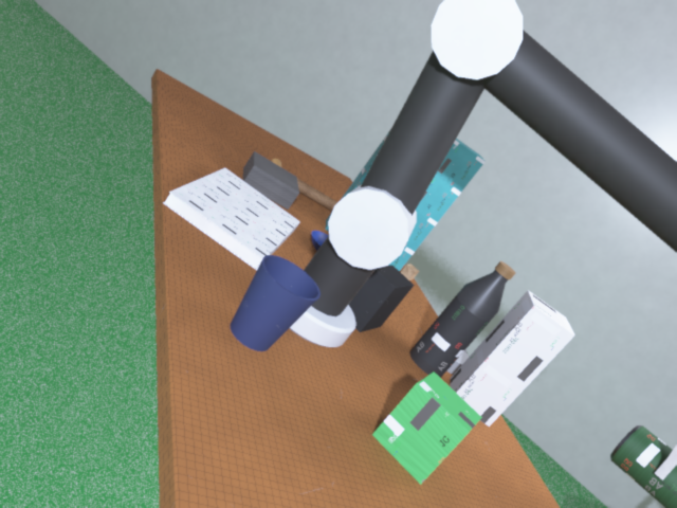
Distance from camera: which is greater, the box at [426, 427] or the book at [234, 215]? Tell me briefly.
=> The book is further.
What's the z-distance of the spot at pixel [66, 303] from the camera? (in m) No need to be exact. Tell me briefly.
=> Looks like 2.02 m.
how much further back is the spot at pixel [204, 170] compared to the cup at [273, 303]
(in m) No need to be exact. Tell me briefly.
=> The spot at pixel [204, 170] is farther by 0.43 m.
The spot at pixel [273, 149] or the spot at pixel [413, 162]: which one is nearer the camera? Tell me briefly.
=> The spot at pixel [413, 162], it seems.
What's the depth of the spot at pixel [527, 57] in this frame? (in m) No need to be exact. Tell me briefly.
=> The spot at pixel [527, 57] sits about 0.73 m away.
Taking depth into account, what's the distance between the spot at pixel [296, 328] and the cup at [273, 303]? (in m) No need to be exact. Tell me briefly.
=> Just about 0.13 m.
